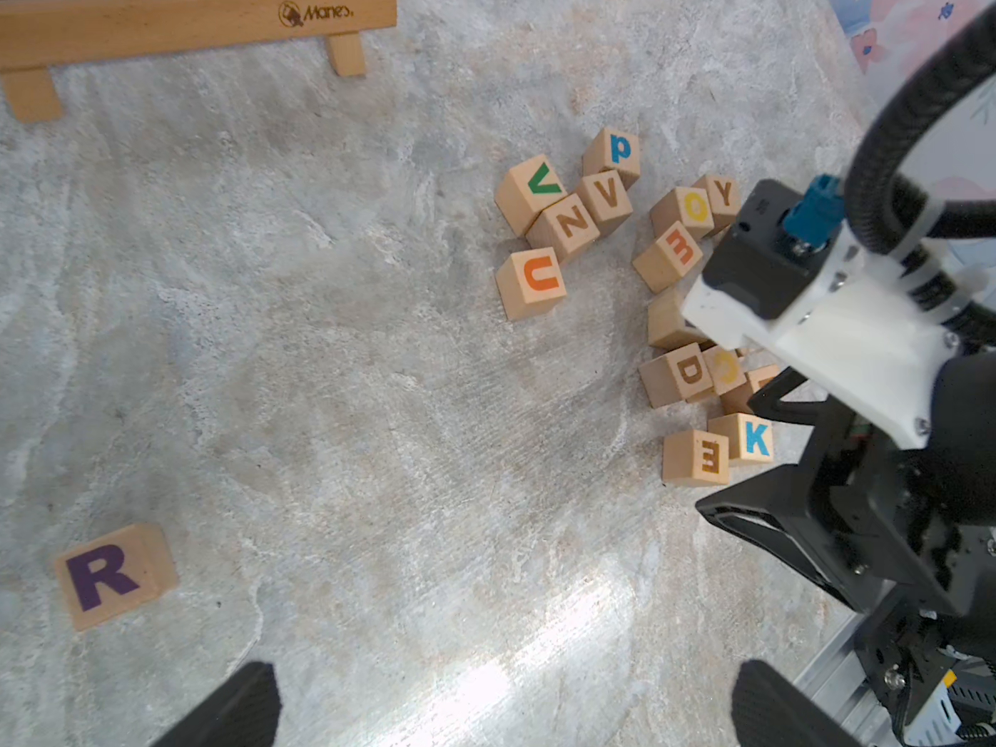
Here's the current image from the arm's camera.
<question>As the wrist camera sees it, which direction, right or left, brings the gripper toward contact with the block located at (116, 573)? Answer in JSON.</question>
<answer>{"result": "left"}</answer>
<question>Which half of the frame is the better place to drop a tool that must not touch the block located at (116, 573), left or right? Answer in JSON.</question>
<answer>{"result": "right"}</answer>
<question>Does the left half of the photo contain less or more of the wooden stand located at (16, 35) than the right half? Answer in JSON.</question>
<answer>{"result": "more"}</answer>
